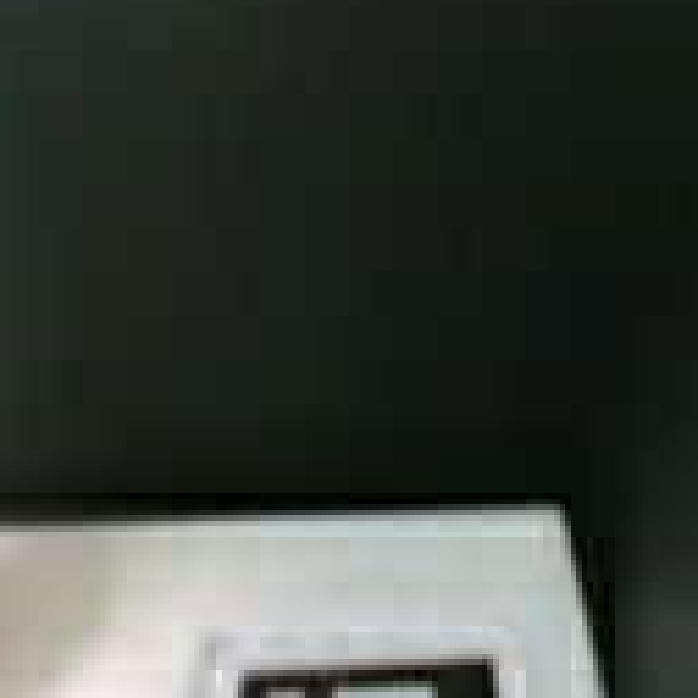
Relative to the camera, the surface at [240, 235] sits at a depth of 3.4 in.
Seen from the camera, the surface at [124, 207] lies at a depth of 3.5 in.
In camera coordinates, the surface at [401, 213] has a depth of 3.4 in.
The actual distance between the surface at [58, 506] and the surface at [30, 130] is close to 0.8 in.
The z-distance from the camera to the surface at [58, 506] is 3.7 in.
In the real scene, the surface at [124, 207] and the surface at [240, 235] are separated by 0.4 in, point to point.
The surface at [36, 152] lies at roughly 3.5 in from the camera.
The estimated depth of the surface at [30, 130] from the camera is 3.4 in.
